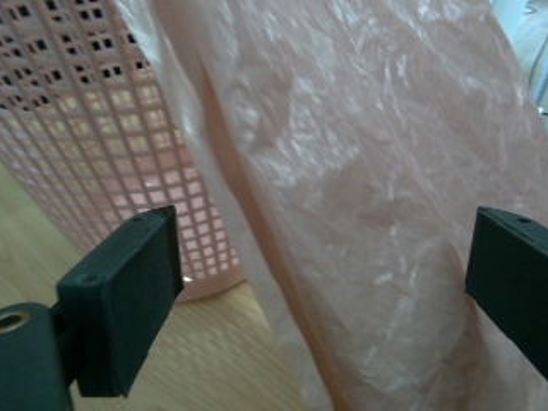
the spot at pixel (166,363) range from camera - 10.3 in
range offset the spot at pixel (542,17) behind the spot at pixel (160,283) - 109.8 in
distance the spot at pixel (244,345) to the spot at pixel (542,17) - 147.8 in
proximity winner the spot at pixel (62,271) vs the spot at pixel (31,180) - the spot at pixel (31,180)
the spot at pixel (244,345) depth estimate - 10.7 in
